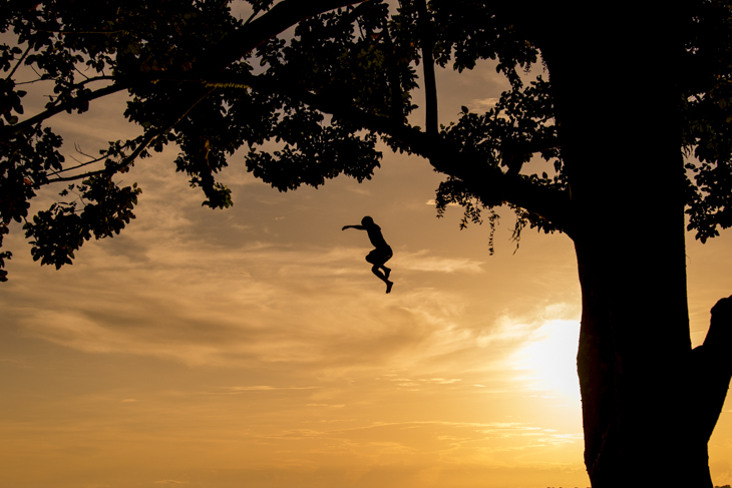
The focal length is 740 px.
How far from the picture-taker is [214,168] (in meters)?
13.7

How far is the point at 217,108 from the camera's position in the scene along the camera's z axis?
12.5 metres

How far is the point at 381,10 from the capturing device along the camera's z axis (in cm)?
1213

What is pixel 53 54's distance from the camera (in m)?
9.01

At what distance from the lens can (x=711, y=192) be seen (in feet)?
40.9

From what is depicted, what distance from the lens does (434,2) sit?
1336 cm

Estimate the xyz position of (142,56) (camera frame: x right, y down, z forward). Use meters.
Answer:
(-2.59, -2.19, 9.04)

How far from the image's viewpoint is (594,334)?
322 inches

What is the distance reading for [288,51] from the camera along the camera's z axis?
12500 millimetres

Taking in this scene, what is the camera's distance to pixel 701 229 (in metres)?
12.6
